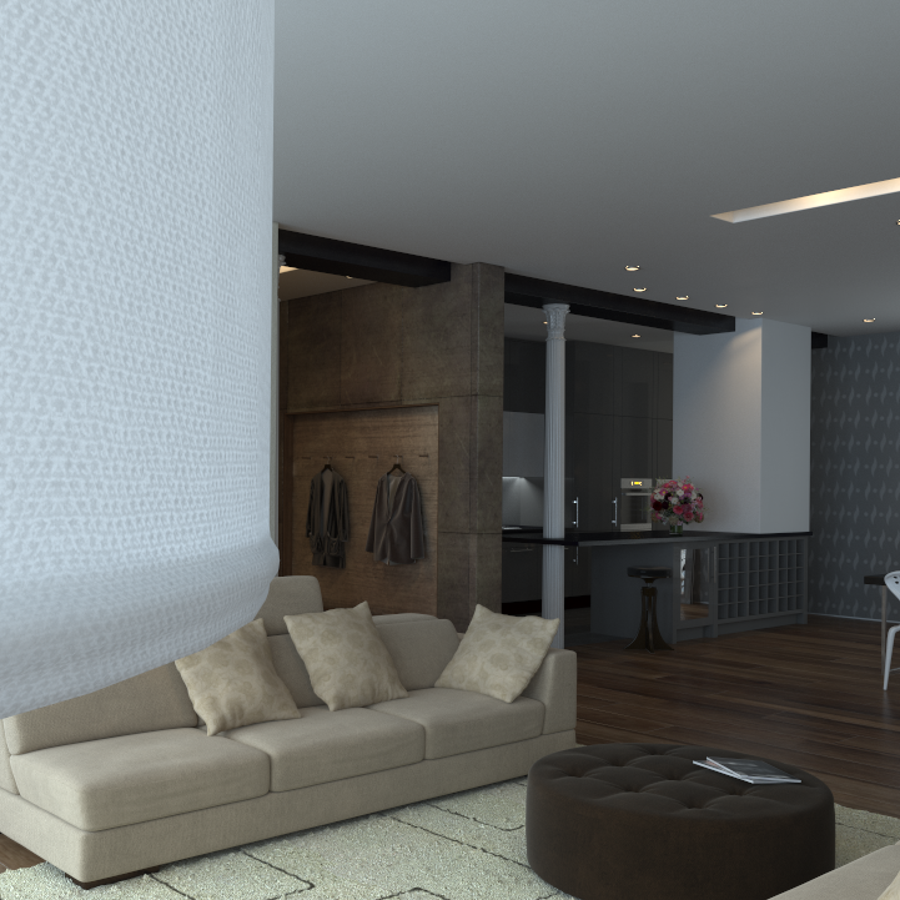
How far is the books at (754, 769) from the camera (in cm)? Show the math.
Edges: (695, 764), (799, 779)
Physical size ≈ 37.5 cm
Apparent size = √((799 − 695)² + (779 − 764)²) = 105 px
Focal length ≈ 1110 px
Depth = focal length × physical size ÷ apparent size = 1110 × 37.5 ÷ 105 = 396.4 cm
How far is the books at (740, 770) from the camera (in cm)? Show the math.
Edges: (693, 764), (799, 779)
Physical size ≈ 38.3 cm
Apparent size = √((799 − 693)² + (779 − 764)²) = 107 px
Depth = focal length × physical size ÷ apparent size = 1110 × 38.3 ÷ 107 = 397.3 cm
